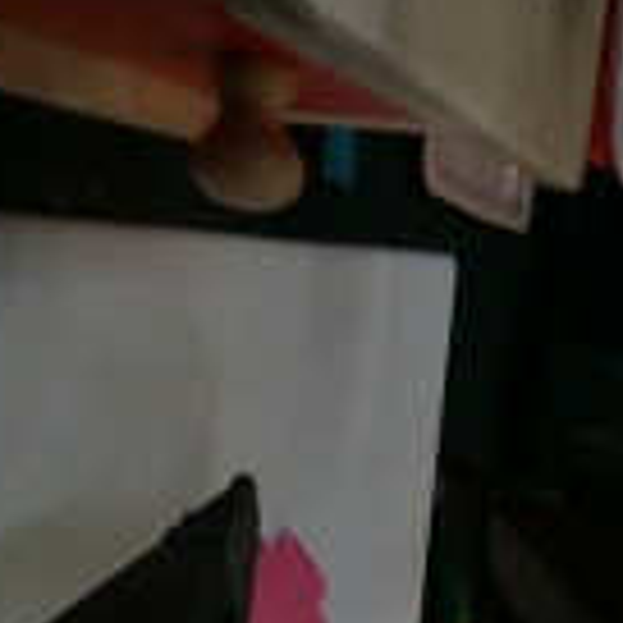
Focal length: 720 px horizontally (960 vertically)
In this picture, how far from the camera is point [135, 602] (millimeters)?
93 millimeters
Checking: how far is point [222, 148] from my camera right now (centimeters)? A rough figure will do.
12 centimeters
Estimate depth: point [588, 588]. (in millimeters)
86 millimeters
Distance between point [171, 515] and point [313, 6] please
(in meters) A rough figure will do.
0.13 meters
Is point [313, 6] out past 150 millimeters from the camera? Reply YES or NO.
NO
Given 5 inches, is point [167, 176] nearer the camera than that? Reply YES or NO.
NO
